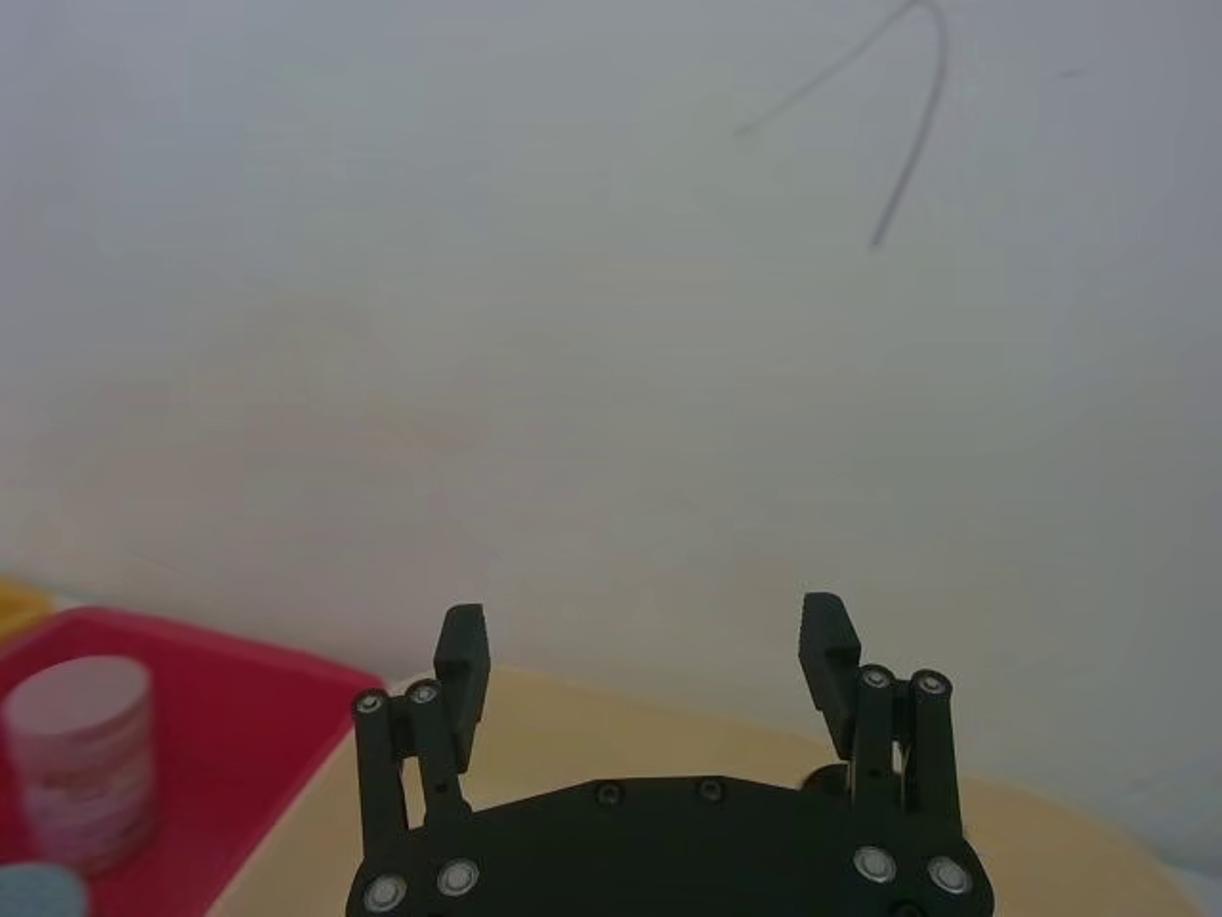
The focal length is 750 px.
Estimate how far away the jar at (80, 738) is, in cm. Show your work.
Real span ≈ 9.1 cm
Edges: (75, 659), (91, 874)
Apparent span = √((91 − 75)² + (874 − 659)²) = 216 px
Distance = focal length × real span / apparent span = 750 × 9.1 / 216 = 31.6 cm
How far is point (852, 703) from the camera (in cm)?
14.8
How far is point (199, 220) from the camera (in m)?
0.41
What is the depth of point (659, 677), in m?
0.46
